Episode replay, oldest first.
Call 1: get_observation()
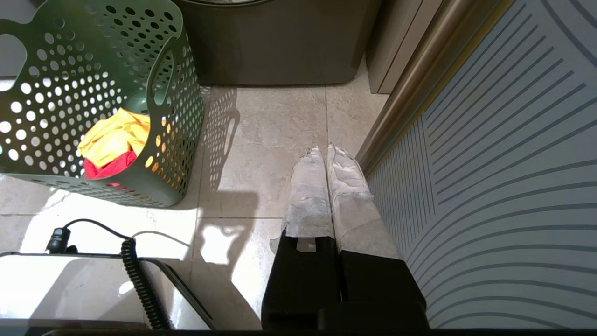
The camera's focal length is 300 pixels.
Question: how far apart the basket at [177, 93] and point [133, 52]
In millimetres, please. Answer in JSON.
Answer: {"answer_mm": 215}

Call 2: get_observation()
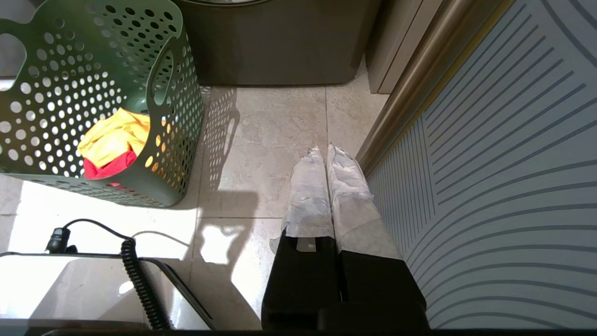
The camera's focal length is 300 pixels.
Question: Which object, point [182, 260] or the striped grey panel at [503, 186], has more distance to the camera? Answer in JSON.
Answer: {"answer": "point [182, 260]"}

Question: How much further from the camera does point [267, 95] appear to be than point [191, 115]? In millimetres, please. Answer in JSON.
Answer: {"answer_mm": 146}

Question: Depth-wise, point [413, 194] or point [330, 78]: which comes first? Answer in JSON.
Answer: {"answer": "point [413, 194]"}

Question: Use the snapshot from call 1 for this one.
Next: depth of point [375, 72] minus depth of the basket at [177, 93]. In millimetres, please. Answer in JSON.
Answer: {"answer_mm": 224}

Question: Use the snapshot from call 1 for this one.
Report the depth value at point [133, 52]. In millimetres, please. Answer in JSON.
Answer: {"answer_mm": 680}

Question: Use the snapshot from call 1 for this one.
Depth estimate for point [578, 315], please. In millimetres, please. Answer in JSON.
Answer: {"answer_mm": 172}

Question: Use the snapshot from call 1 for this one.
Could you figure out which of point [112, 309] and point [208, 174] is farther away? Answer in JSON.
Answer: {"answer": "point [208, 174]"}

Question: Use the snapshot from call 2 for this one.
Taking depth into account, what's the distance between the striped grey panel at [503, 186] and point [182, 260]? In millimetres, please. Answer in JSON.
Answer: {"answer_mm": 649}

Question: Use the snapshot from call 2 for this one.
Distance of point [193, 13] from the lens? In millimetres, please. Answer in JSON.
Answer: {"answer_mm": 598}

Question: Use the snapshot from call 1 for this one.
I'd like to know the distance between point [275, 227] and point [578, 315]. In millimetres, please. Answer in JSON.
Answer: {"answer_mm": 590}

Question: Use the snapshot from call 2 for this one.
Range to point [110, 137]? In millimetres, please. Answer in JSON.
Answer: {"answer_mm": 565}

